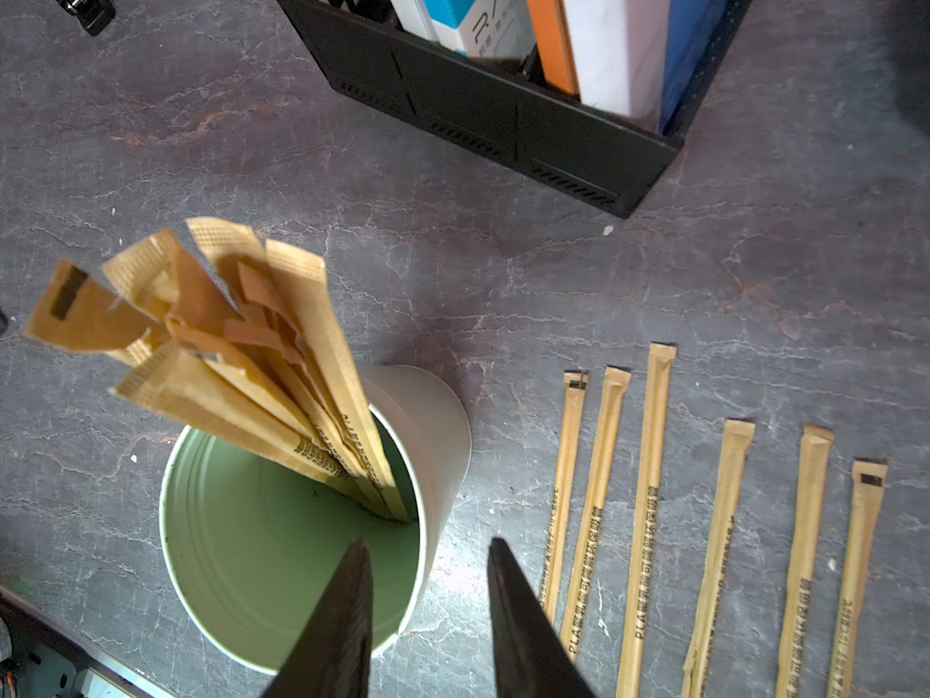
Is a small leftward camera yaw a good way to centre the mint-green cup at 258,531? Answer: Yes.
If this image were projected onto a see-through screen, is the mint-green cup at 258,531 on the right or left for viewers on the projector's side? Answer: Left.
